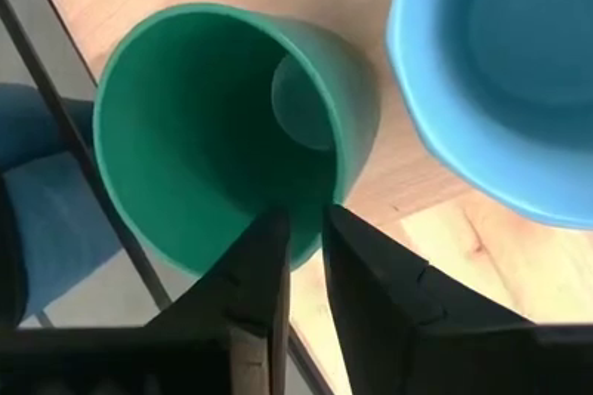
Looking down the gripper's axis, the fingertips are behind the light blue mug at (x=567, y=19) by 7.6 centimeters.
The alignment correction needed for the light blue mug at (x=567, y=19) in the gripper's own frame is 9.3 centimeters to the right and 3.6 centimeters up.
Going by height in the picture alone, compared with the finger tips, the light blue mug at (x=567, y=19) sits higher.
